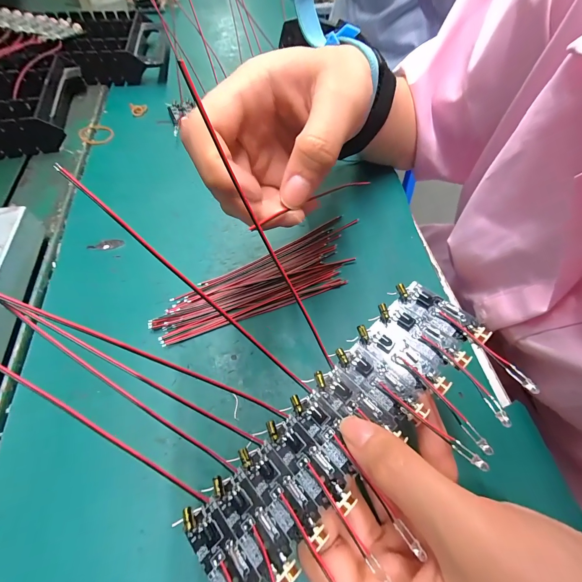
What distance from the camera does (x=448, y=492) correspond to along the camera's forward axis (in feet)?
0.313

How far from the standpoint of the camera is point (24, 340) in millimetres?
192

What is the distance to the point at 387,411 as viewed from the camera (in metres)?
0.131

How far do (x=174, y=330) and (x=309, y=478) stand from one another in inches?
4.93

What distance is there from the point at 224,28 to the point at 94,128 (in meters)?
0.310

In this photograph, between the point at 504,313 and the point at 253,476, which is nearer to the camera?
the point at 253,476

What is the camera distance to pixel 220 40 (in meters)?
0.451

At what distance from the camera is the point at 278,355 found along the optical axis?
19.8cm

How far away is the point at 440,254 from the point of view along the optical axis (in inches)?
14.96

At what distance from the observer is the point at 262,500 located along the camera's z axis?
0.123 metres

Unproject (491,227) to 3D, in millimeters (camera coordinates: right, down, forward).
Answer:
(141, -45, 208)

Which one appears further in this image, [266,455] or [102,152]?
[102,152]

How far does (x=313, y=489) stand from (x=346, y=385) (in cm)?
4.5

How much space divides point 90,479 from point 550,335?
0.278m

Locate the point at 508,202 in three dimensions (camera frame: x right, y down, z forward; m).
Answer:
(0.142, -0.058, 0.193)

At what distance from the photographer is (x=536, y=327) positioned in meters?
0.184

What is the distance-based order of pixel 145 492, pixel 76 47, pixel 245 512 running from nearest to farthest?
pixel 245 512 < pixel 145 492 < pixel 76 47

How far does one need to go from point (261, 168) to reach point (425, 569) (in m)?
0.181

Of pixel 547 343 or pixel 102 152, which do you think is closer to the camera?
pixel 547 343

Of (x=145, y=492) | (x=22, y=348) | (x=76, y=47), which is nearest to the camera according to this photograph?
(x=145, y=492)

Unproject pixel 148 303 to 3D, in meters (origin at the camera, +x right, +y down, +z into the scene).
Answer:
(-0.102, 0.009, 0.211)

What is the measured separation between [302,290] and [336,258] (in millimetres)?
42

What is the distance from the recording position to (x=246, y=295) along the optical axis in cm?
21.7
